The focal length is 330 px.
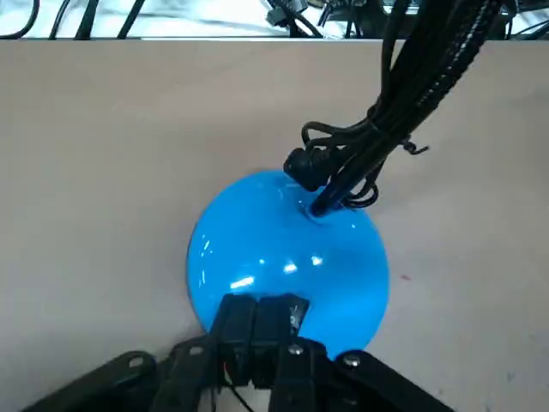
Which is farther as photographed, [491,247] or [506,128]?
[506,128]

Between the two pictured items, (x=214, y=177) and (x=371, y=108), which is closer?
(x=371, y=108)

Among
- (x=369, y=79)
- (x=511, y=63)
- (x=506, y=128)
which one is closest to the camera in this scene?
(x=369, y=79)

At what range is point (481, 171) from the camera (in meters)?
0.315

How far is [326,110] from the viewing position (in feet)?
0.964

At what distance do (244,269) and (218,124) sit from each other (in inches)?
4.64

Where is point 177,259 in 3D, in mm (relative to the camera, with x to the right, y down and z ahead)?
(-65, 32, 215)

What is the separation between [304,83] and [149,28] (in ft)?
0.463

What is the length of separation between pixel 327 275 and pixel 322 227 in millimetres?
34

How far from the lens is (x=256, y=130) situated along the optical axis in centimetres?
26.7

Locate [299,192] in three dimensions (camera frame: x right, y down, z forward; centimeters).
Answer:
(1.6, -1.2, 23.9)

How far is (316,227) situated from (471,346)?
0.147 m

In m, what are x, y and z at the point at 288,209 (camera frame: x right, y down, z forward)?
(0.008, 0.000, 0.233)

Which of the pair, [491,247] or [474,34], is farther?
[491,247]

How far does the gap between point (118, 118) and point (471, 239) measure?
0.299 metres

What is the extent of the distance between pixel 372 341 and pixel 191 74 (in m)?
0.248

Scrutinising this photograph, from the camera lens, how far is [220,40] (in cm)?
29.3

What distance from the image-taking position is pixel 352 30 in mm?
353

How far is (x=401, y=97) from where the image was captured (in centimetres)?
13.2

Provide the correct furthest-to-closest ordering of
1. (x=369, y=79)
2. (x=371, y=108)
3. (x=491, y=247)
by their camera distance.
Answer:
1. (x=369, y=79)
2. (x=491, y=247)
3. (x=371, y=108)

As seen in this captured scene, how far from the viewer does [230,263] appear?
21.3 centimetres

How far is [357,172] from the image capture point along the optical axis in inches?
6.82

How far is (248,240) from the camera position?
0.721ft
